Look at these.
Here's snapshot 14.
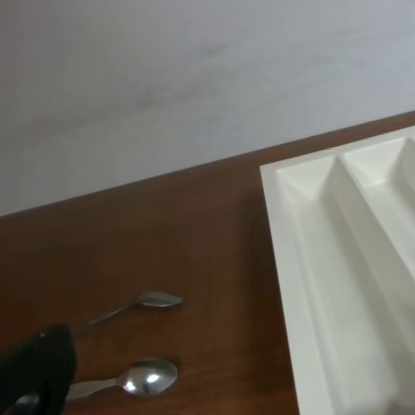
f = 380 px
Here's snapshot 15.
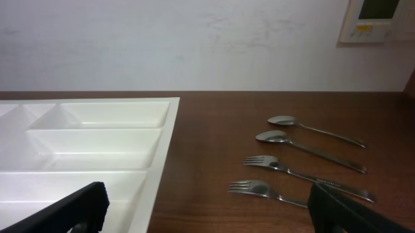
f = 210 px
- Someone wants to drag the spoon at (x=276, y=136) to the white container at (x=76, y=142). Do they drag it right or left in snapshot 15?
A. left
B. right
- A
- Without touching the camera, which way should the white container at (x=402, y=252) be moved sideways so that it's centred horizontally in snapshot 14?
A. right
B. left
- B
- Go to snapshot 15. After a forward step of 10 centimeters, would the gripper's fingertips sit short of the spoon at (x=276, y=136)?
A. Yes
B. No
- A
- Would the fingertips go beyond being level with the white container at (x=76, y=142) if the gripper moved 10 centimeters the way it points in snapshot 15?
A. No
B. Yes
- A
